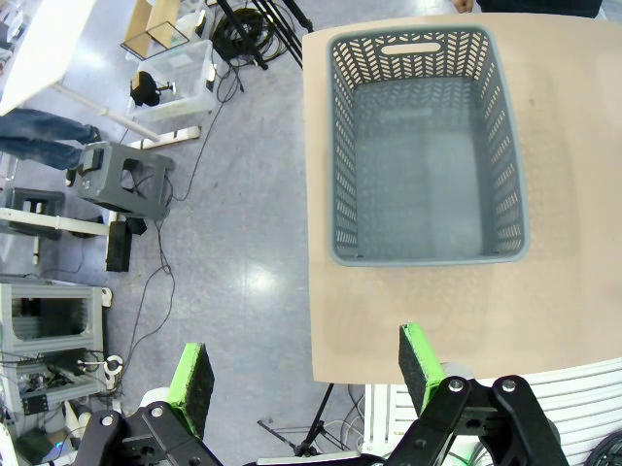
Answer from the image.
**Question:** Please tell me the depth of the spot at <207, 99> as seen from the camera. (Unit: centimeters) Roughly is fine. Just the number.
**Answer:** 165

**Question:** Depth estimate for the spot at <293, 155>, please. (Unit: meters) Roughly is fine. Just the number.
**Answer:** 1.52

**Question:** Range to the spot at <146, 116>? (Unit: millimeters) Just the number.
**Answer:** 1755

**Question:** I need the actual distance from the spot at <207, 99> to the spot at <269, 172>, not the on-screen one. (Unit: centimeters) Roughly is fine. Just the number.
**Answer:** 54

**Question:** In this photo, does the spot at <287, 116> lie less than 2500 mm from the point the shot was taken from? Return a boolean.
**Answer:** True

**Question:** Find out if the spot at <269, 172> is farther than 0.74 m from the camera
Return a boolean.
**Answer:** True

